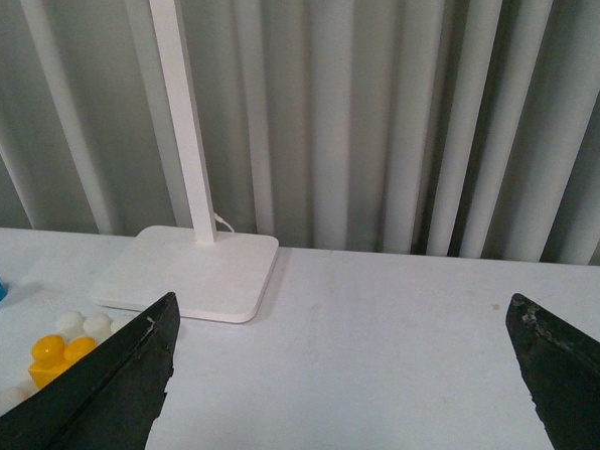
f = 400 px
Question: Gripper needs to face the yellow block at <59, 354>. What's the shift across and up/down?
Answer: Translate 25.5 cm left and 25.7 cm down.

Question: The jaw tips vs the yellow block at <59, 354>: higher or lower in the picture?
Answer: In the picture, the jaw tips appear higher than the yellow block at <59, 354>.

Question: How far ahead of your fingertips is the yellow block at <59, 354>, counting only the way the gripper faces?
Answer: It's 20.1 cm.

